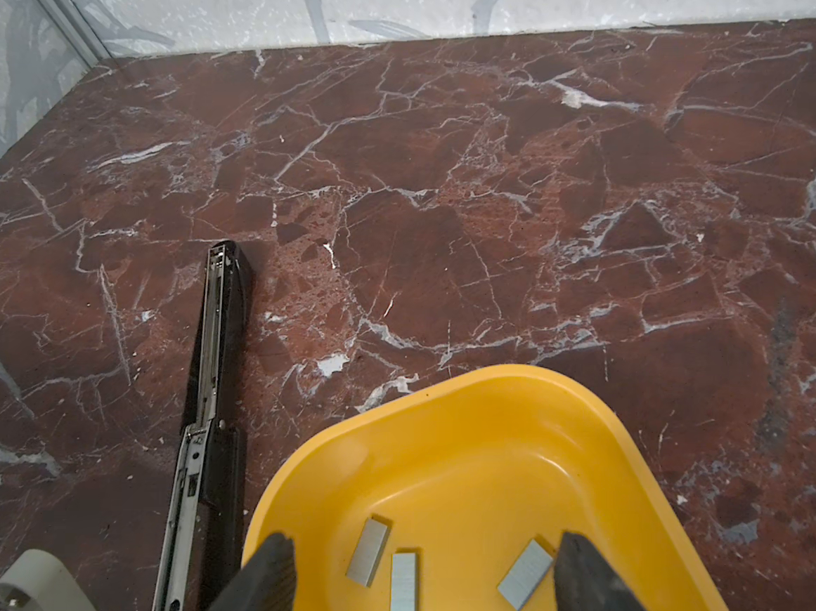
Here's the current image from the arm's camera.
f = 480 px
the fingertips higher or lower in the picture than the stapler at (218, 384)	Lower
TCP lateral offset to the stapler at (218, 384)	12.3 cm to the left
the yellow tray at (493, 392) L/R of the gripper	Right
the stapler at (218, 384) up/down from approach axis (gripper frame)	10.1 cm down
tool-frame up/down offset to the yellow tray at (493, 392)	5.4 cm down
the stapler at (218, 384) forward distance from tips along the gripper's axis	18.1 cm
